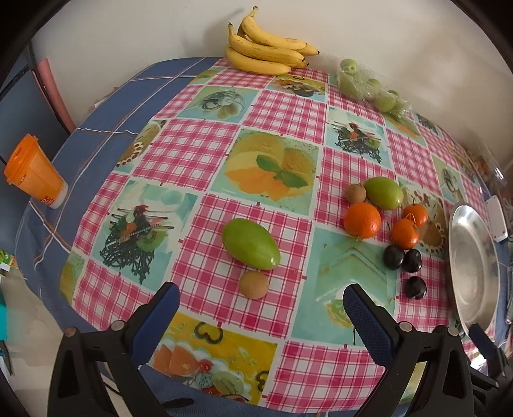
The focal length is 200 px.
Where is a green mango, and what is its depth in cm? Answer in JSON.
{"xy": [246, 241], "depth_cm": 16.2}
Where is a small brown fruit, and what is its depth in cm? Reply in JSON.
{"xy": [355, 193], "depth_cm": 20.0}
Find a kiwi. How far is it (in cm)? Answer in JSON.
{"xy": [150, 241], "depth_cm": 18.8}
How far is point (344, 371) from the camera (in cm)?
14.0
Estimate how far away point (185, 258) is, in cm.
18.3
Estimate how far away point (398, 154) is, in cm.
26.5
